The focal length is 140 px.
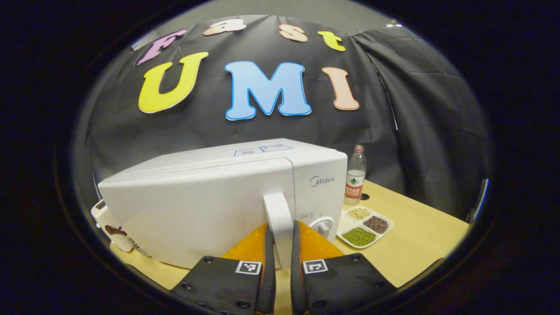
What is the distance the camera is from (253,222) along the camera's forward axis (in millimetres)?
137

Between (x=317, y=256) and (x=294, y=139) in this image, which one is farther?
(x=294, y=139)

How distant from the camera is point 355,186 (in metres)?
0.416

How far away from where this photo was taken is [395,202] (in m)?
0.382

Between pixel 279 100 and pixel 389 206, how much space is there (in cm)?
63.6

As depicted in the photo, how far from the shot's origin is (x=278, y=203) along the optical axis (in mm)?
127

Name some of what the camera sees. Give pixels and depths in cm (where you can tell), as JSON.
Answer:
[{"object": "food tray", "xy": [365, 224], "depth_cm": 31.2}, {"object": "table", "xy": [415, 236]}, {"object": "closed white microwave", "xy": [209, 197], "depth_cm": 11.8}]

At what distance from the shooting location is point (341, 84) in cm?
59.9

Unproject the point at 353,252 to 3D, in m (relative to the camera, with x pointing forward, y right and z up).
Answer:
(0.231, 0.173, -0.252)

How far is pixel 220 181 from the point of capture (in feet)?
0.391

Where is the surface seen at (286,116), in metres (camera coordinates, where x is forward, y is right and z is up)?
(0.541, 0.021, 0.202)

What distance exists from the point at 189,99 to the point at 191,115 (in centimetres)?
7.7

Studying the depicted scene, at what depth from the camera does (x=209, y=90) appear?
0.426 metres

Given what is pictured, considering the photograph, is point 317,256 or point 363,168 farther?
point 363,168

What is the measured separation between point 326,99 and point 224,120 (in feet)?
1.523

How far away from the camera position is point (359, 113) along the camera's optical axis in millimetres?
639

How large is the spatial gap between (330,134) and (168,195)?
0.627 m

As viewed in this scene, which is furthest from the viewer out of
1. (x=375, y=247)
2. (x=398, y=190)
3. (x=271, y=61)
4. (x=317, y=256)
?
(x=398, y=190)
